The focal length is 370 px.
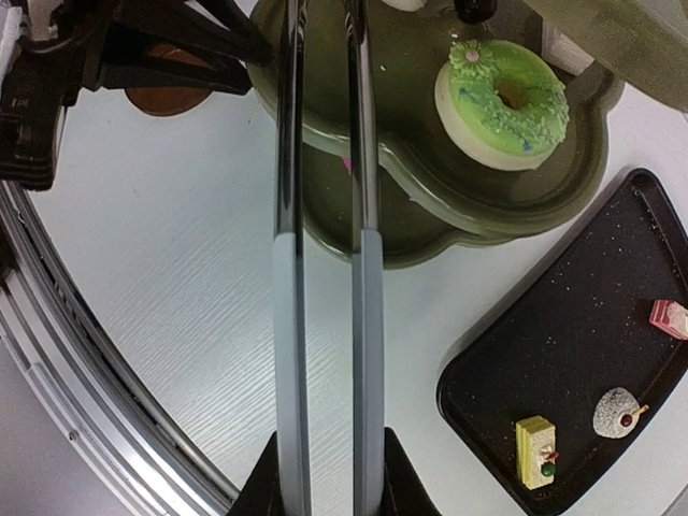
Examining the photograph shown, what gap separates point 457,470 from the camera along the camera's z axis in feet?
0.993

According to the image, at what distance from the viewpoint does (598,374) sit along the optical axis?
307 mm

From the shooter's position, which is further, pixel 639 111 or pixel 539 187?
pixel 639 111

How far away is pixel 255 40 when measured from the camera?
0.517 feet

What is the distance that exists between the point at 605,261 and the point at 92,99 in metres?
0.562

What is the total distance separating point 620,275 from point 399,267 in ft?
0.821

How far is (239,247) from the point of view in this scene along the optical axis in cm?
30.6

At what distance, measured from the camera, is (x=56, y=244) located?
30.4cm

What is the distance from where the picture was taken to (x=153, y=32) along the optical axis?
12.7cm

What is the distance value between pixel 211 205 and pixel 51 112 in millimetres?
222

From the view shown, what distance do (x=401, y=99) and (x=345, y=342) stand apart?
202 mm

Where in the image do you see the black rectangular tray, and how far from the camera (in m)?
(559, 398), 0.305 m

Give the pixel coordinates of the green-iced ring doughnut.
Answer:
(502, 105)

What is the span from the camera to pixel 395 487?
6.4 cm

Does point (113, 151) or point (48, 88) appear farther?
point (113, 151)

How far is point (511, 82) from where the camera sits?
0.478ft

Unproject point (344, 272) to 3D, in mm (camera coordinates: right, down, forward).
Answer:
(7, 12, 307)

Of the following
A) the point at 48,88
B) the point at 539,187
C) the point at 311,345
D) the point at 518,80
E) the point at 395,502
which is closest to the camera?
the point at 395,502

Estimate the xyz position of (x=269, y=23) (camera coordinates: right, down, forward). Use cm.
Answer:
(-3.5, -12.2, 16.4)
